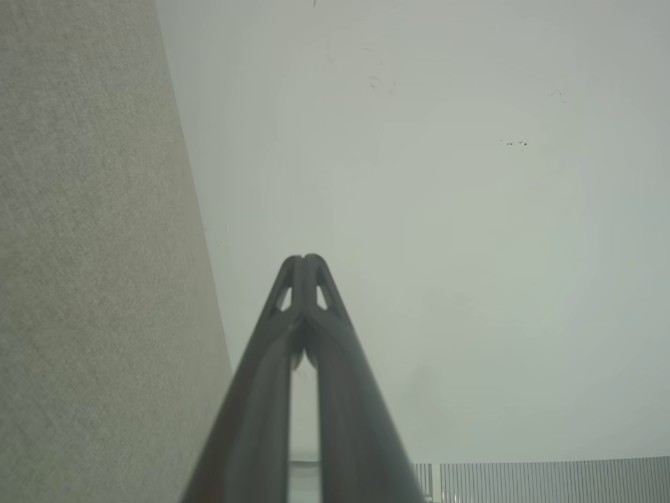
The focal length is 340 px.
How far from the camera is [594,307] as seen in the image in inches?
33.11

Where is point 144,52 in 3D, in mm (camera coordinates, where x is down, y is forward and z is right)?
(-166, 266, -159)

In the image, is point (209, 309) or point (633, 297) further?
point (633, 297)

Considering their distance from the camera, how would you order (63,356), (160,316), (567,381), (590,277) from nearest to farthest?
1. (63,356)
2. (160,316)
3. (590,277)
4. (567,381)

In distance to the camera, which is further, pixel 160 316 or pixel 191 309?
pixel 191 309

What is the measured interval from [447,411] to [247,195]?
2.732ft

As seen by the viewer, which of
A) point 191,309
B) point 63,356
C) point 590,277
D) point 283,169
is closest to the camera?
point 63,356

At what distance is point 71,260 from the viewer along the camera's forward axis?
18.3cm

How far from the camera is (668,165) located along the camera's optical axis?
0.63 meters

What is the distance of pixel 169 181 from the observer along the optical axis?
316 millimetres

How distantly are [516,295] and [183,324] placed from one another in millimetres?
736

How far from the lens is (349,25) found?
0.48 metres

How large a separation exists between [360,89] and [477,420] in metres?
0.96

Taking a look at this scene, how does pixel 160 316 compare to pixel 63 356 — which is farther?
pixel 160 316

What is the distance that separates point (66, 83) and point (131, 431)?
0.24 meters

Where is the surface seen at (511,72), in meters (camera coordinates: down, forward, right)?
(-0.280, 0.531, 0.274)

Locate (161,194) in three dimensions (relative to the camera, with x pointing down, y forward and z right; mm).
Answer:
(-51, 297, -157)

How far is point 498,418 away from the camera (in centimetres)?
100.8

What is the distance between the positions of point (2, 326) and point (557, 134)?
2.422ft

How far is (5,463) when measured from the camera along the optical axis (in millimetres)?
144

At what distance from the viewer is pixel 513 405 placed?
0.99m

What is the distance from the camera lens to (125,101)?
9.30 inches

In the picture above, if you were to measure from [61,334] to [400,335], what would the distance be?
0.78m
